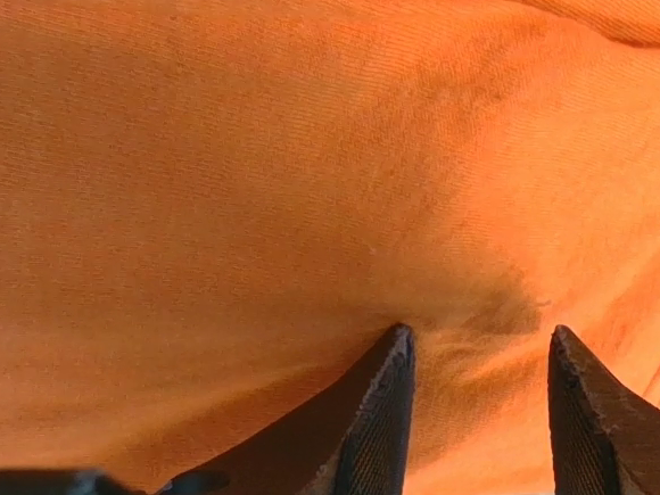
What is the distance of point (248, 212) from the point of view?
12.1 cm

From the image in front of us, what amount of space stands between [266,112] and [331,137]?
11mm

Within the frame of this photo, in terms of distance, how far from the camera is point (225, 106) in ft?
0.364

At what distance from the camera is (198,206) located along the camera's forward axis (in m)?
0.118

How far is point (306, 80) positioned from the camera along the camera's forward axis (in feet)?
0.367

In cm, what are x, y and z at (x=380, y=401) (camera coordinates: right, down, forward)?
(0.7, 2.1, 10.4)

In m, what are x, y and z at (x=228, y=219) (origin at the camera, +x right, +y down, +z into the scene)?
(-0.015, -0.004, 0.121)

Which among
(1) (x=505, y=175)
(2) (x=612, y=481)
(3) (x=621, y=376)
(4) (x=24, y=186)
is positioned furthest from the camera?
(3) (x=621, y=376)

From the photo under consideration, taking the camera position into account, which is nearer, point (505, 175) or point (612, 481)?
point (612, 481)

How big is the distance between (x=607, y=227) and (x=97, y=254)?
97 mm

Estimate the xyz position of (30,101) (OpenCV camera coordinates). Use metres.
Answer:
(-0.037, -0.019, 0.104)

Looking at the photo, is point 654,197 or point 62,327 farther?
point 654,197

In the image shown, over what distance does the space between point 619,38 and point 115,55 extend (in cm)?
8.3

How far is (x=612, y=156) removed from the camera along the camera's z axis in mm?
137

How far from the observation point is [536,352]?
0.168 m

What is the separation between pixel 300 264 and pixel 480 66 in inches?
1.77

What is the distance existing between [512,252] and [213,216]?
59 mm

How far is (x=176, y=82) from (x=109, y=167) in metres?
0.015

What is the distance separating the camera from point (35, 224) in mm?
111

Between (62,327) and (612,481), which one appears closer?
(612,481)

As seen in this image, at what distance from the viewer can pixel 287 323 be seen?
0.448 feet

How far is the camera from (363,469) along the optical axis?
8.1 centimetres

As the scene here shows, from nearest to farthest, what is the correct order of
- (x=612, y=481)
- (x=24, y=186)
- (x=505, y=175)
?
(x=612, y=481)
(x=24, y=186)
(x=505, y=175)
